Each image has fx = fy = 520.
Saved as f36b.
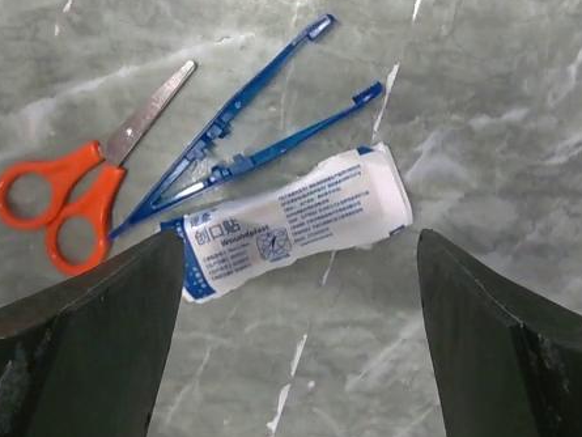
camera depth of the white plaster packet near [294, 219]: 17.6 cm
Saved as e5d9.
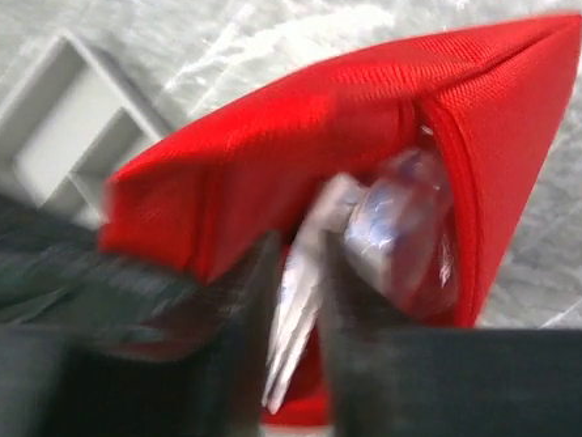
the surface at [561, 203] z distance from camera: 28.3 cm
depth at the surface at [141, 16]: 39.3 cm
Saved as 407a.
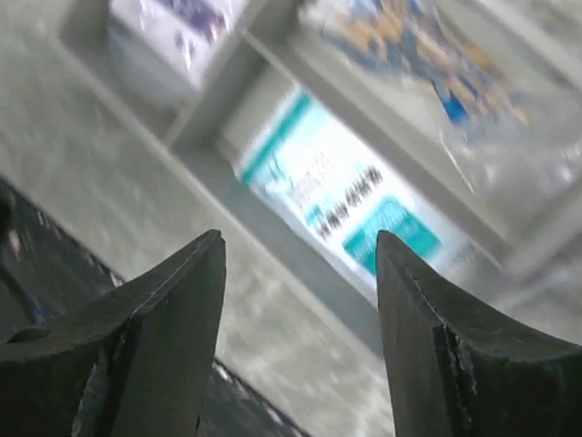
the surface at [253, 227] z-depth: 23.8 cm
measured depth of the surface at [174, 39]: 23.1 cm
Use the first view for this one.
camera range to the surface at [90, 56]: 17.1 cm
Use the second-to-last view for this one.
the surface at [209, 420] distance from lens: 7.3 cm
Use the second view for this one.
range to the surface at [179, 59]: 38.0 cm
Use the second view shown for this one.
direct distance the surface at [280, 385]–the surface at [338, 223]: 5.4 cm
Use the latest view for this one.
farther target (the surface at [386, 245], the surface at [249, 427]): the surface at [249, 427]
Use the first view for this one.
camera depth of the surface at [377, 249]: 18.0 cm
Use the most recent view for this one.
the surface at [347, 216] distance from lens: 23.8 cm
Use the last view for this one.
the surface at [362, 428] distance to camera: 27.5 cm
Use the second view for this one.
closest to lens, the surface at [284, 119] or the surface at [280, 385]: the surface at [284, 119]
